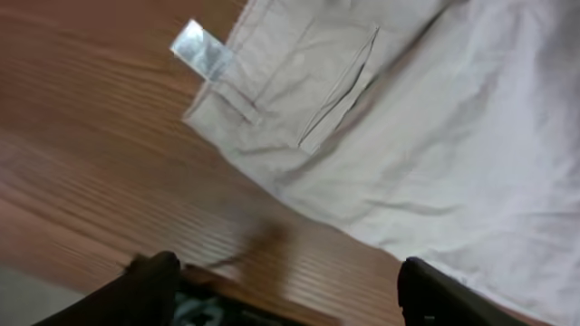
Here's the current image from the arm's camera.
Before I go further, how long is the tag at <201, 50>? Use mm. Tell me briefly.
Physically, the tag at <201, 50> is about 54 mm in length.
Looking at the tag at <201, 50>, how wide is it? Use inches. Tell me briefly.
Measured across, the tag at <201, 50> comes to 1.5 in.
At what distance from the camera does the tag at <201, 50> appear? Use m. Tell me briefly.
The estimated depth of the tag at <201, 50> from the camera is 0.293 m.
